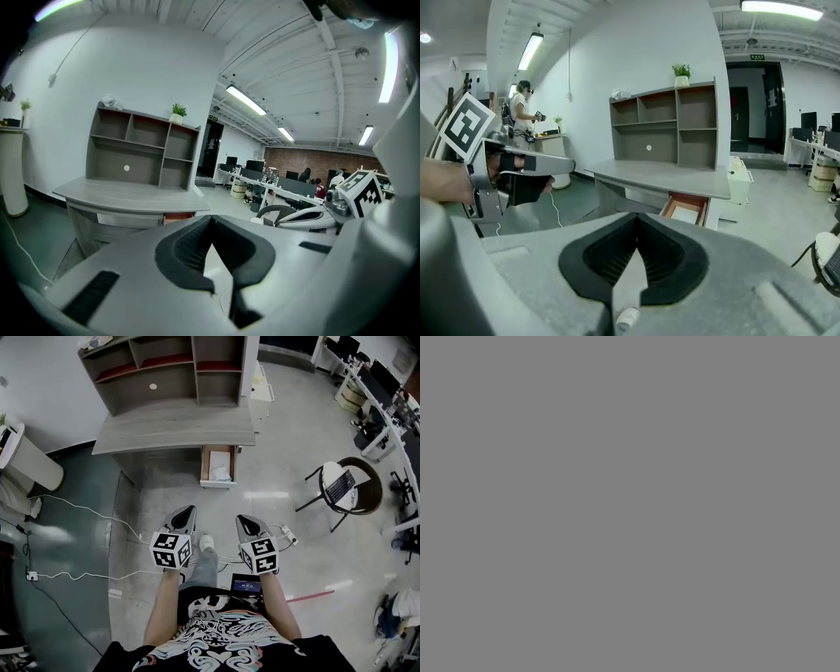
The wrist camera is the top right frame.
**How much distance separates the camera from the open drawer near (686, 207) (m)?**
0.597 meters

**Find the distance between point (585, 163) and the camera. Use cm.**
176.5 centimeters

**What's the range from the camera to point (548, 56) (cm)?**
179.2 centimeters

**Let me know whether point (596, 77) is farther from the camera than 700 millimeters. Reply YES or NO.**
YES

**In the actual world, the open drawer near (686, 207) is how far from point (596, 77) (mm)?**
1543 millimeters

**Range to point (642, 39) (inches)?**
29.3 inches

